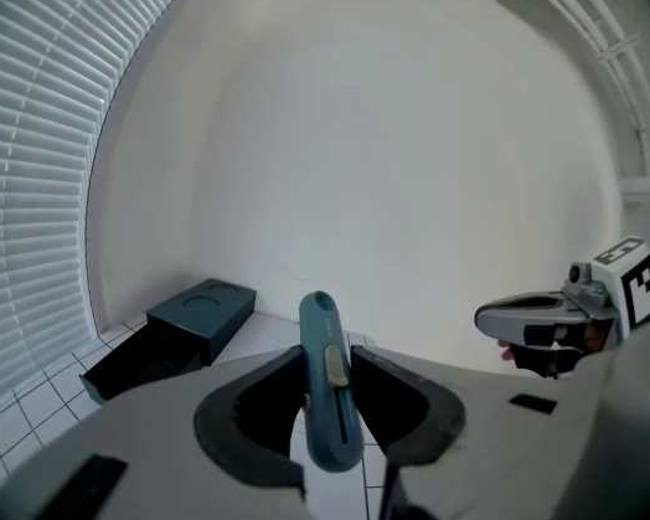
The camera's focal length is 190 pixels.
From this vantage point, how far off is the point at x=359, y=206?
A) 83.0 centimeters B) 148.4 centimeters C) 46.5 centimeters D) 26.0 centimeters

C

What's the camera depth reading for the point at x=339, y=127?
A) 42.7 centimeters B) 26.8 centimeters

A

Find the distance between the point at x=359, y=206 and the point at x=169, y=304.
A) 48.9 centimeters B) 24.6 centimeters

A

Tell me how far into the scene the point at x=336, y=211 sits, measured from the camera.
A) 204.8 centimeters B) 46.7 centimeters C) 97.8 centimeters

B

Under 70 centimeters from the camera, the point at x=355, y=87?
A) Yes B) No

A

Which sits in front relative to the camera, the point at x=223, y=334 or the point at x=377, y=245?
A) the point at x=377, y=245 B) the point at x=223, y=334

B

How far does the camera sit from the point at x=169, y=304?
A) 31.0 centimeters B) 148.8 centimeters C) 67.9 centimeters D) 326.0 centimeters

A

